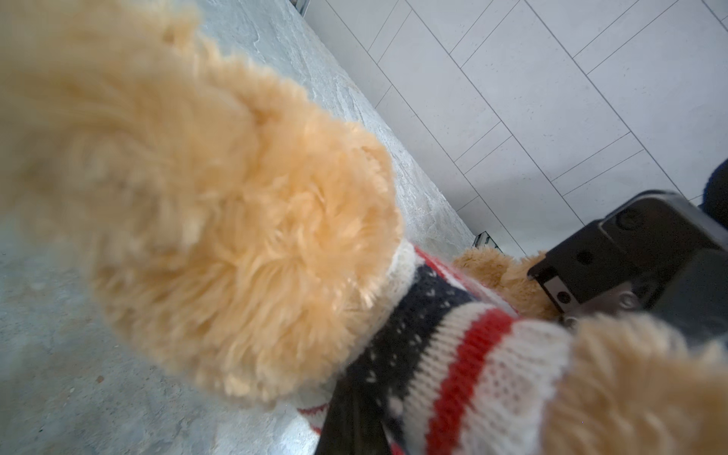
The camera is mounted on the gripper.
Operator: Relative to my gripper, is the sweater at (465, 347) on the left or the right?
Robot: right
